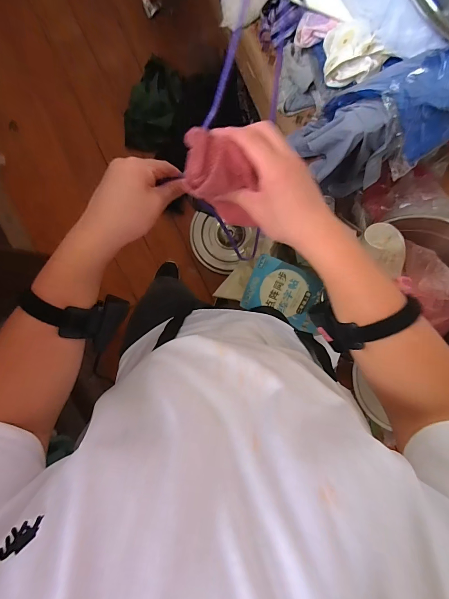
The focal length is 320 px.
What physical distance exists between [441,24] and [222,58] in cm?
91.7

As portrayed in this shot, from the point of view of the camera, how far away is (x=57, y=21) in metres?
1.403

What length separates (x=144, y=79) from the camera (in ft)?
4.306

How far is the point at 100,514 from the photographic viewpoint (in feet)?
0.616

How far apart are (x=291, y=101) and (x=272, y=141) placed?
2.485ft

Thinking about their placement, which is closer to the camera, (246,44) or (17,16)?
(246,44)

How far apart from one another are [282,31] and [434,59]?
0.495 meters

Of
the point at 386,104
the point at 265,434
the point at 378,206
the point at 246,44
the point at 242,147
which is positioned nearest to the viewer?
the point at 265,434

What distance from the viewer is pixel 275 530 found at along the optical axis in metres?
0.186

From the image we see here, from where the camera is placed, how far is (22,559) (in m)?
0.178

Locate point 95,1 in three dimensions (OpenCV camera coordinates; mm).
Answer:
(-574, -1325, 1406)

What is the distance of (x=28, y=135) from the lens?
1407 millimetres

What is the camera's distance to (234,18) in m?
0.949

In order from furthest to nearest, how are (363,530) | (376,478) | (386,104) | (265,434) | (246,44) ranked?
(246,44), (386,104), (265,434), (376,478), (363,530)

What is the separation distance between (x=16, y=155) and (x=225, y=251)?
1.015m

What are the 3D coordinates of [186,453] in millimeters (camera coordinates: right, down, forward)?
(-28, 112, 230)

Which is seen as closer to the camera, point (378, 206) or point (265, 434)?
point (265, 434)

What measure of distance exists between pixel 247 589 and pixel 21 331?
11.87 inches

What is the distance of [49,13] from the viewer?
1.407 metres

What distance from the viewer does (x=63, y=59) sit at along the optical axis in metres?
1.407

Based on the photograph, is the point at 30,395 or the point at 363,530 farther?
the point at 30,395

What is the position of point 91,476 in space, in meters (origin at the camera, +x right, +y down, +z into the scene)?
(-0.089, 0.119, 0.212)

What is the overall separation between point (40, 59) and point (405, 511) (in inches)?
76.10
